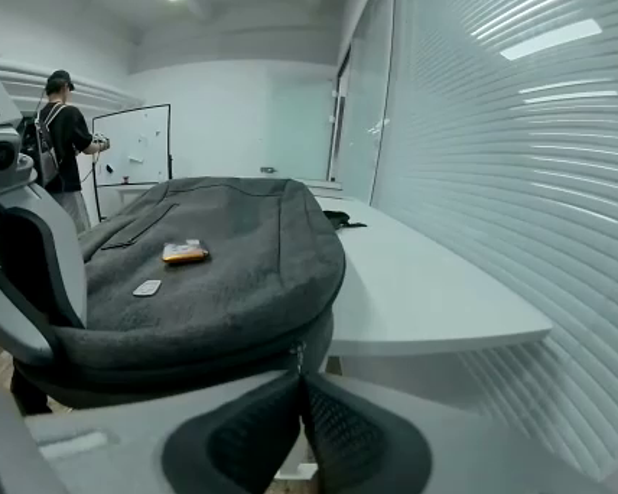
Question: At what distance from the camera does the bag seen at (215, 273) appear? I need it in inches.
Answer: 6.8 in

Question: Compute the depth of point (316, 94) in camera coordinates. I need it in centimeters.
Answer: 257.9 cm

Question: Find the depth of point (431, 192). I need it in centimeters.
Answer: 57.2 cm

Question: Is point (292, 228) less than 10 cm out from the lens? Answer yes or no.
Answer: No

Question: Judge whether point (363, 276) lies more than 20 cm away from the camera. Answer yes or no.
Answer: Yes

